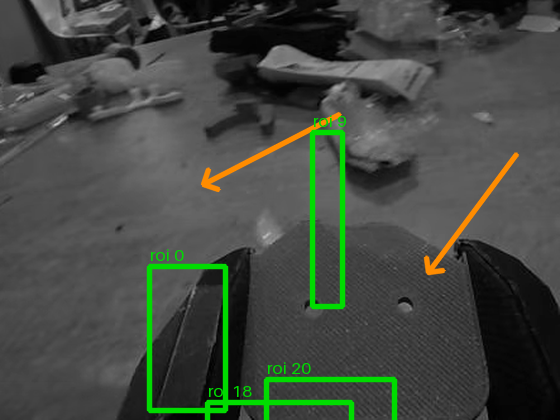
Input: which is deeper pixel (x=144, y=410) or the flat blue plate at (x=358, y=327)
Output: the flat blue plate at (x=358, y=327)
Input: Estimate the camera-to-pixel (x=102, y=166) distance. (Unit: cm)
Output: 46.5 cm
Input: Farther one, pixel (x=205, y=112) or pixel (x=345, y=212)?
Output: pixel (x=205, y=112)
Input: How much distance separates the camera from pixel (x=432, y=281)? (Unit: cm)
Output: 9.6 cm
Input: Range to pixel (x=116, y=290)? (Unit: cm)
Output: 30.0 cm
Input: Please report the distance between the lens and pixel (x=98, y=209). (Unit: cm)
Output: 39.6 cm
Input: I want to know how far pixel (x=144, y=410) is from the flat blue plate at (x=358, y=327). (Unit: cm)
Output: 3.9 cm
